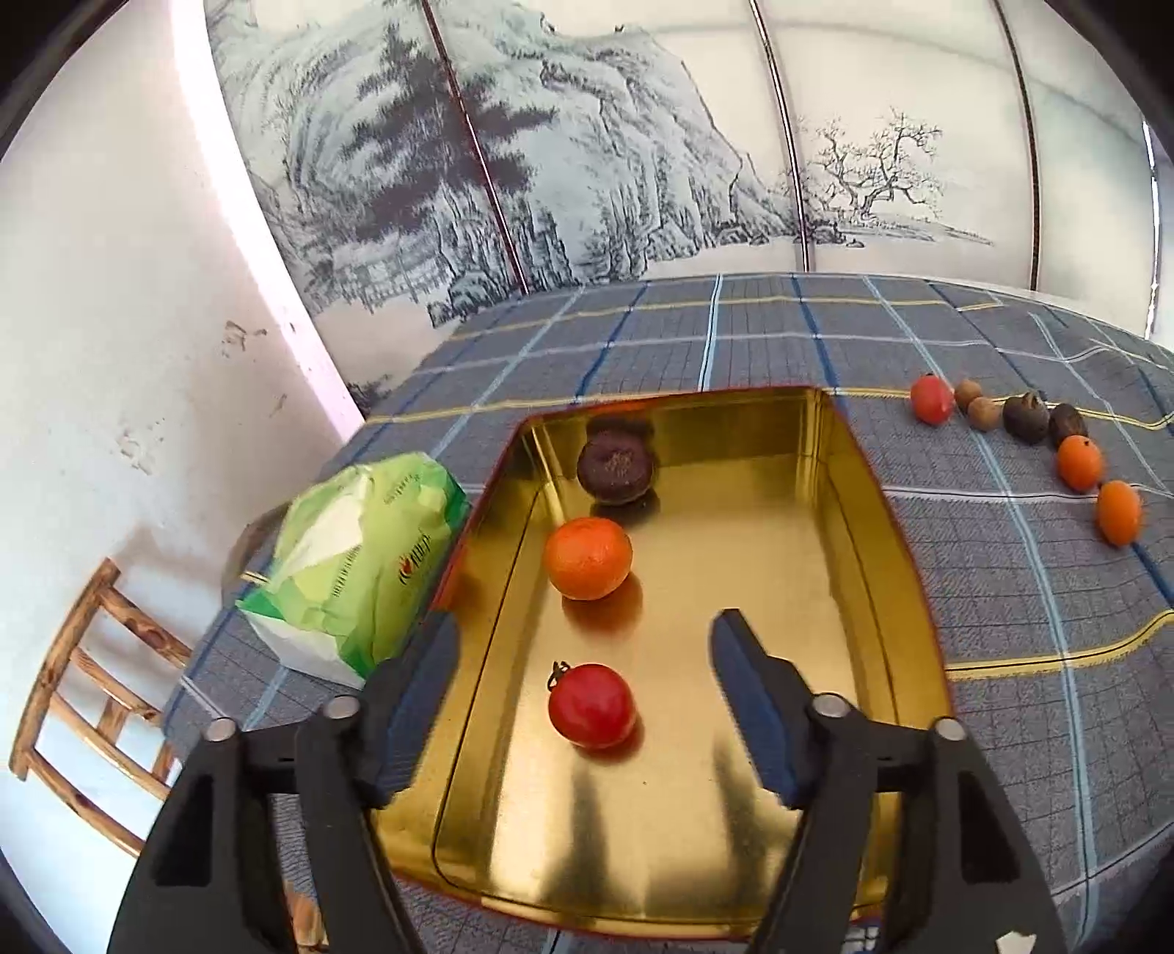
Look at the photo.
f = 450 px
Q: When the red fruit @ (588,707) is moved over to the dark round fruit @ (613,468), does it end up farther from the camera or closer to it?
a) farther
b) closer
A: a)
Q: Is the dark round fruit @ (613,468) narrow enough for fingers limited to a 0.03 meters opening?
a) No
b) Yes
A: a)
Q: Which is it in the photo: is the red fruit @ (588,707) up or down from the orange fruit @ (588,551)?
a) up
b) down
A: b)
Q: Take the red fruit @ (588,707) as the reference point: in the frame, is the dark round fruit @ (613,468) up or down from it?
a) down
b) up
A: b)
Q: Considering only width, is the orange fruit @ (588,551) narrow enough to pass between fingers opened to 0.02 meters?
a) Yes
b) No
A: b)
